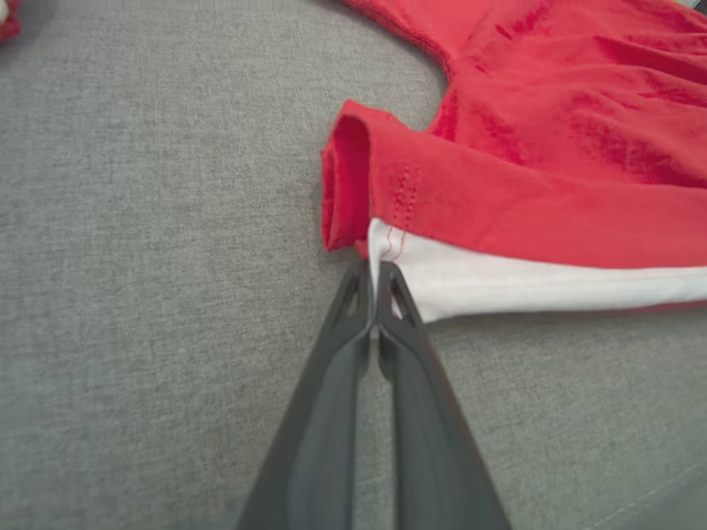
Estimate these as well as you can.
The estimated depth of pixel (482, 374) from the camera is 12.3 centimeters.
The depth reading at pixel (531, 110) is 16.2 centimeters.
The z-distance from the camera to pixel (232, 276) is 11.2 centimeters.
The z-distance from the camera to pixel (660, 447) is 13.6 centimeters.
